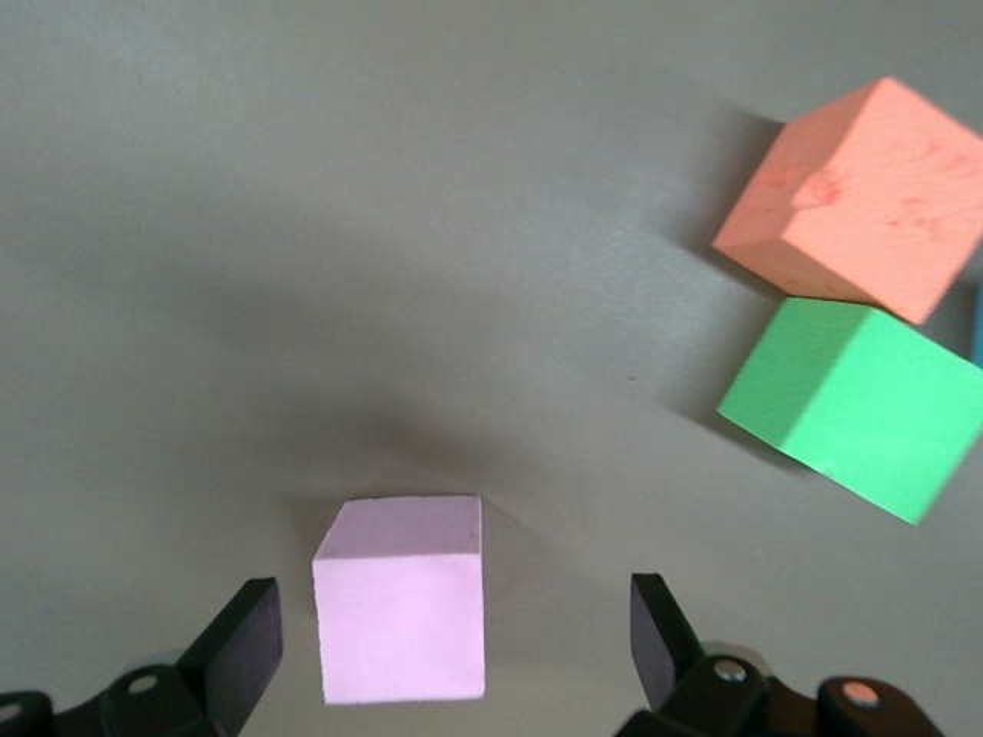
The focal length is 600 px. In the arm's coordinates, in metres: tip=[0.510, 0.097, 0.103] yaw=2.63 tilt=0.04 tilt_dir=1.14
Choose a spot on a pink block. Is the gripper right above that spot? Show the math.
Pink block: pixel (397, 561)
Spot straight below the gripper: (468, 468)
Offset right in the image ≈ -0.024 m
Offset up in the image ≈ -0.017 m
Image right, in the arm's axes = (cos(yaw), sin(yaw)) = (cos(2.63), sin(2.63)) = (-0.872, 0.490)
Image up, in the arm's axes = (-sin(yaw), cos(yaw)) = (-0.490, -0.872)
Move = offset right × image right + offset up × image up = -0.024 × (-0.872, 0.490) + (-0.017) × (-0.490, -0.872) = (0.029, 0.003) m
Goal = tip + move = (0.510, 0.097) + (0.029, 0.003) = (0.539, 0.100) m
Length of the move = √(0.029² + 0.003²) = 0.029 m
Lined up (within 0.02 m)? 0.029 ≥ 0.02, so no
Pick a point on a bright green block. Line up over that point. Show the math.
Bright green block: pixel (840, 387)
Spot straight below the gripper: (468, 468)
Offset right in the image ≈ 0.135 m
Offset up in the image ≈ 0.045 m
Image right, in the arm's axes = (cos(yaw), sin(yaw)) = (cos(2.63), sin(2.63)) = (-0.872, 0.490)
Image up, in the arm's axes = (-sin(yaw), cos(yaw)) = (-0.490, -0.872)
Move = offset right × image right + offset up × image up = 0.135 × (-0.872, 0.490) + 0.045 × (-0.490, -0.872) = (-0.140, 0.027) m
Goal = tip + move = (0.510, 0.097) + (-0.140, 0.027) = (0.370, 0.124) m
Length of the move = √((-0.140)² + 0.027²) = 0.143 m
Lined up already (within 0.02 m)? 0.143 ≥ 0.02, so no
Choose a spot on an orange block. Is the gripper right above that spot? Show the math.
Orange block: pixel (862, 206)
Spot straight below the gripper: (468, 468)
Offset right in the image ≈ 0.136 m
Offset up in the image ≈ 0.107 m
Image right, in the arm's axes = (cos(yaw), sin(yaw)) = (cos(2.63), sin(2.63)) = (-0.872, 0.490)
Image up, in the arm's axes = (-sin(yaw), cos(yaw)) = (-0.490, -0.872)
Move = offset right × image right + offset up × image up = 0.136 × (-0.872, 0.490) + 0.107 × (-0.490, -0.872) = (-0.171, -0.027) m
Goal = tip + move = (0.510, 0.097) + (-0.171, -0.027) = (0.339, 0.070) m
Length of the move = √((-0.171)² + (-0.027)²) = 0.173 m
Lined up (within 0.02 m)? 0.173 ≥ 0.02, so no
